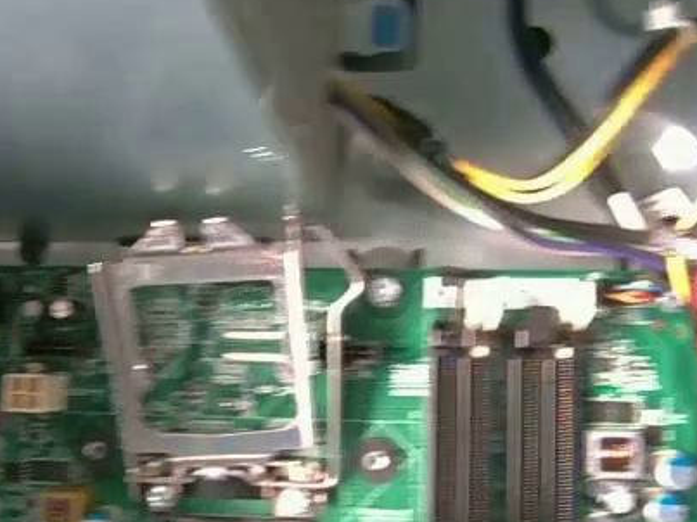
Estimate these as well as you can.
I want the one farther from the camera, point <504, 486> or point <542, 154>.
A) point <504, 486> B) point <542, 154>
B
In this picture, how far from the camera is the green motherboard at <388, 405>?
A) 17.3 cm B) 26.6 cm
A
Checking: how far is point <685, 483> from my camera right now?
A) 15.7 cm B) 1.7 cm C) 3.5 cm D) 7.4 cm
A
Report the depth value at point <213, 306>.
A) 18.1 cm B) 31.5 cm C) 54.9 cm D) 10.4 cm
A
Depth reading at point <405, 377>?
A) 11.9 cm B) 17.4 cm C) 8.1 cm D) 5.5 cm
B
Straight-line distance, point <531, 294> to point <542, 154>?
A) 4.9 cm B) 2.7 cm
A
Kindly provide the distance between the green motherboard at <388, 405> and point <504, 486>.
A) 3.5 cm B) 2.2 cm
A
